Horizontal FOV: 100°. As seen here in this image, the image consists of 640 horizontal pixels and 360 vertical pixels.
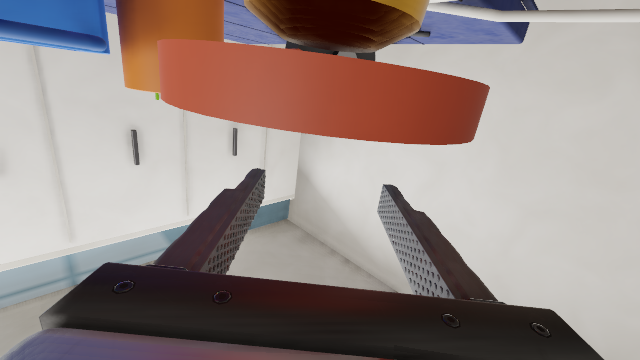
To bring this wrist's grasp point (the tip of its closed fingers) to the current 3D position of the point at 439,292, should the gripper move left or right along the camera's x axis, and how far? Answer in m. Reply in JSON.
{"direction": "right", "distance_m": 0.044}

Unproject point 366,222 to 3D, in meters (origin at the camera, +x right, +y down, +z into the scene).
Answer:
(0.455, 0.416, 2.652)

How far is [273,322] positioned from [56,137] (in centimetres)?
175.7

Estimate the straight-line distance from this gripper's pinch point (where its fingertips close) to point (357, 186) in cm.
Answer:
248.4

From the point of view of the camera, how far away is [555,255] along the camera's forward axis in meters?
1.662

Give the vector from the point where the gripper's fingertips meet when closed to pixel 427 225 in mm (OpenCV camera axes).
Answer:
(55, 16, -63)

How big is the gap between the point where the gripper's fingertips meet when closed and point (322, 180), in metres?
2.789

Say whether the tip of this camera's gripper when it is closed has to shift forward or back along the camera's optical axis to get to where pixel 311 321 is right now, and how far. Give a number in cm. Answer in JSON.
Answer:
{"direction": "back", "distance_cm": 14.4}

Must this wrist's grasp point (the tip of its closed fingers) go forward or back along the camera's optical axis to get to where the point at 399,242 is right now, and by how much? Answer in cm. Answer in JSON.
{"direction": "back", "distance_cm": 5.2}

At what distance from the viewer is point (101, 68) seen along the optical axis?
1.320 m

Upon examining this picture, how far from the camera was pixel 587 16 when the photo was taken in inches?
15.13

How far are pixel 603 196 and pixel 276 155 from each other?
208.1 cm

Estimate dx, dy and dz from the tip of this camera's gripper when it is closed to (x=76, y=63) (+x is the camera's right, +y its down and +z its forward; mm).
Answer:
(-1128, -547, 1045)

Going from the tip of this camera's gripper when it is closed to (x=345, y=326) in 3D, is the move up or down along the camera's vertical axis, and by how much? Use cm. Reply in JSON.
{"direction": "down", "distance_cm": 2.6}

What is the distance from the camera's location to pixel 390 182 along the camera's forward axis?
2398 mm

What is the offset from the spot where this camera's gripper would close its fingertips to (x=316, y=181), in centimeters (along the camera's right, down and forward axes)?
(-4.2, 0.8, 285.9)

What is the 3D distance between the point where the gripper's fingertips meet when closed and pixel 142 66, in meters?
0.425

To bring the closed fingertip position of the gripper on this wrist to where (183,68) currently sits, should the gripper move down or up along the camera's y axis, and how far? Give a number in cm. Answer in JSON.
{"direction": "up", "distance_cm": 2.9}

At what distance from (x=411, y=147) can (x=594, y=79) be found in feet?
3.554

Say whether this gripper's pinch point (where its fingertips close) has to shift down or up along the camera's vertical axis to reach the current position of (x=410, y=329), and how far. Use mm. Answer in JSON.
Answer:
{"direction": "down", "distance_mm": 28}
